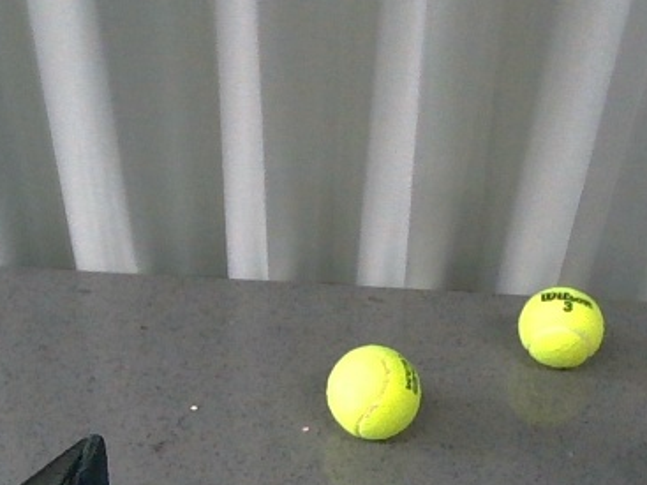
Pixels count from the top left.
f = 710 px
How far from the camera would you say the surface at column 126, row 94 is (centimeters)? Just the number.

63.1

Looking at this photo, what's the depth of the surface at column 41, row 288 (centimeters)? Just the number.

67.1

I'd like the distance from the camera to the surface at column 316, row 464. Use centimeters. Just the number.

46.9

